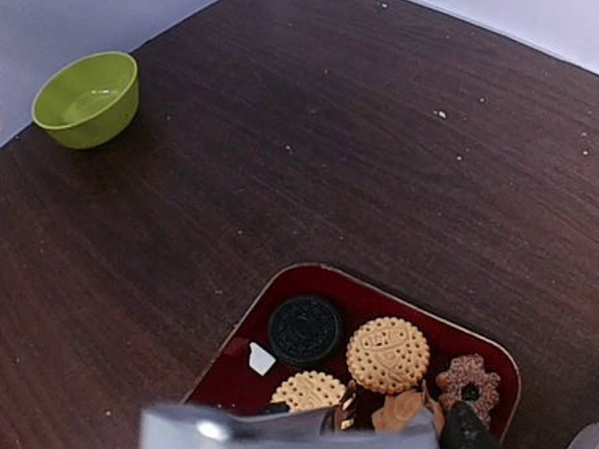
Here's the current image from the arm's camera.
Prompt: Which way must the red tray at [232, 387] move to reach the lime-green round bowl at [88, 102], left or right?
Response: left

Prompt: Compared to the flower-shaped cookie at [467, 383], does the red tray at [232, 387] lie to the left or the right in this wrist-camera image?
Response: left

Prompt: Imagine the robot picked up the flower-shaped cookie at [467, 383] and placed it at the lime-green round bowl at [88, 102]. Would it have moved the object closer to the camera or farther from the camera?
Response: farther

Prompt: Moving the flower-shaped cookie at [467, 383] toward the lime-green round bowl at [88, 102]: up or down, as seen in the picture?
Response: up

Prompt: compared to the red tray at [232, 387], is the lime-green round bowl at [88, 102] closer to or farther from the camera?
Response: farther

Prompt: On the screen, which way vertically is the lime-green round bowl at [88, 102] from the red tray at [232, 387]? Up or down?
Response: up

